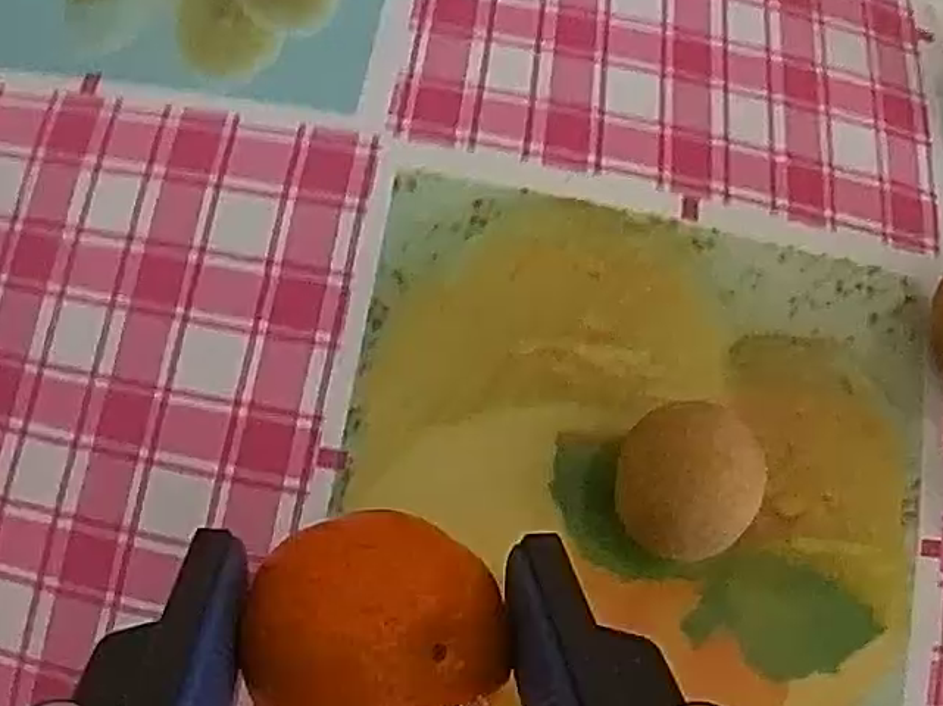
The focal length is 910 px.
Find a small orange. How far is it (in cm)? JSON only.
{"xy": [378, 644], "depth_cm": 10.1}
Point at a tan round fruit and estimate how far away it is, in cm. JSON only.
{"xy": [689, 486], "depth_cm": 13.3}
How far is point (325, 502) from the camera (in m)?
0.151
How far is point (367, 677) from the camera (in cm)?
10.1
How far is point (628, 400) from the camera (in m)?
0.157
